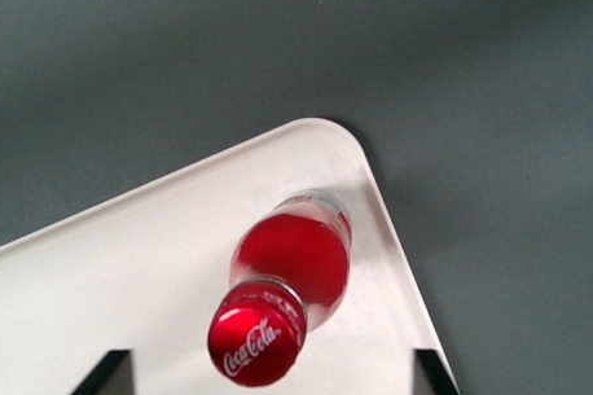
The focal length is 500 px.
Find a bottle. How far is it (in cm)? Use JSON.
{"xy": [273, 301], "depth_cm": 15.3}
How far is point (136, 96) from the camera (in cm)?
31.8
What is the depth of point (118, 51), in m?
0.316
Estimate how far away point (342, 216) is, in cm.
28.1
